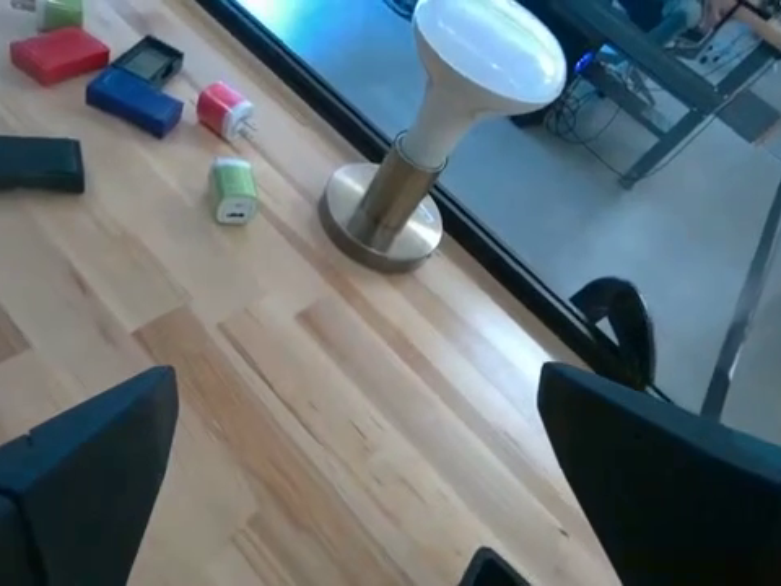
What's the end-to-end length of the blue block?
0.065 m.
